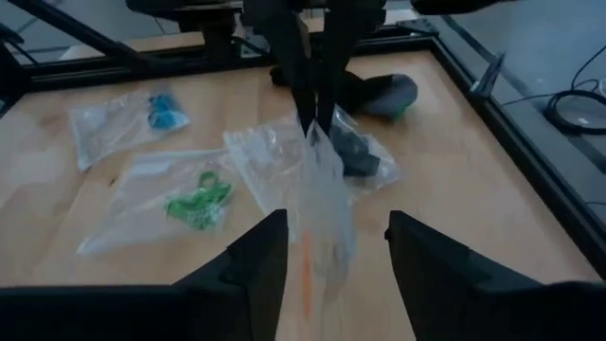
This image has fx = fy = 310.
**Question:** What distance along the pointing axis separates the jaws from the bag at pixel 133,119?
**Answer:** 14.0 in from the fingertips.

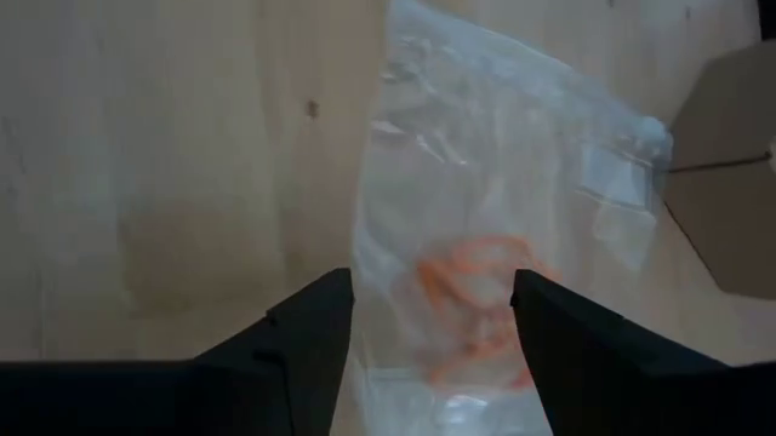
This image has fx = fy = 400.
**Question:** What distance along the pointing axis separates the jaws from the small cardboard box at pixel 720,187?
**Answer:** 3.5 in from the fingertips.

